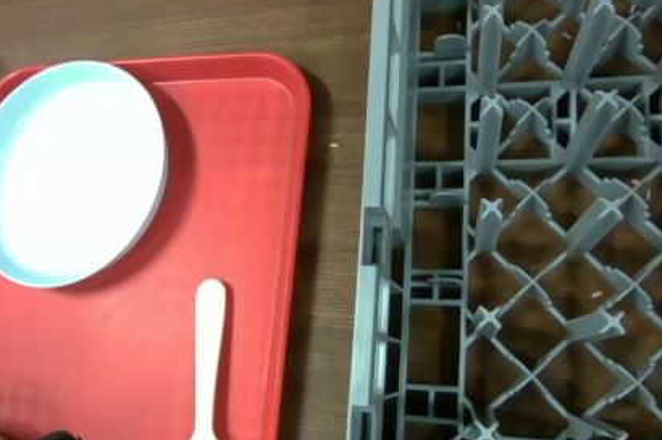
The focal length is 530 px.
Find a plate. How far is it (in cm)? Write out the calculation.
Location: (68, 171)
Endpoints: (13, 282), (119, 70)
Size in pixels = sqrt((119 - 13)^2 + (282 - 70)^2) = 237 px
Actual size: about 18.5 cm
Distance = focal length * actual size / size in pixels = 530 * 18.5 / 237 = 41.4 cm
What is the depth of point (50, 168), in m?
0.43
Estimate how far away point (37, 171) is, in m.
0.43
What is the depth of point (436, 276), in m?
0.33
